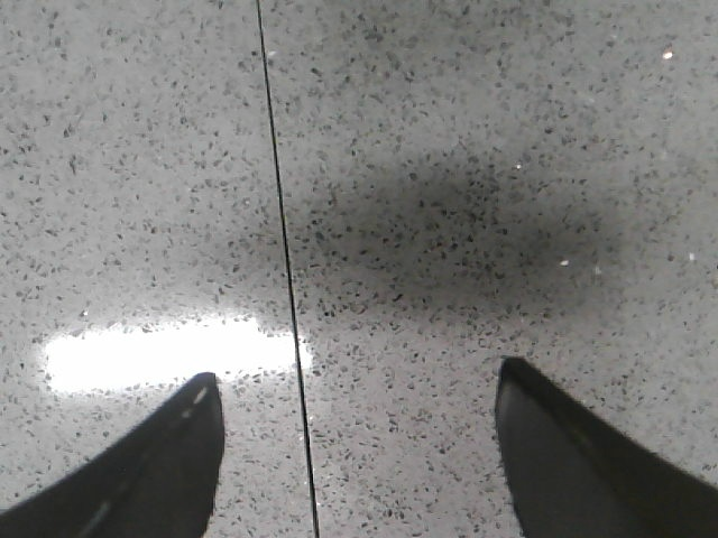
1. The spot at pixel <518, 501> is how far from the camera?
10.4 centimeters
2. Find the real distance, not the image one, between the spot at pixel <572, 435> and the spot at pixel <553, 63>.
17.6 centimeters
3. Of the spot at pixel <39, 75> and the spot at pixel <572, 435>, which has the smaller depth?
The spot at pixel <572, 435>
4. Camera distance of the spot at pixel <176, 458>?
8.6 centimeters
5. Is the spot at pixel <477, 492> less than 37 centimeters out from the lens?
Yep
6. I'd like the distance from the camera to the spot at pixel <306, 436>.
22.6 centimeters
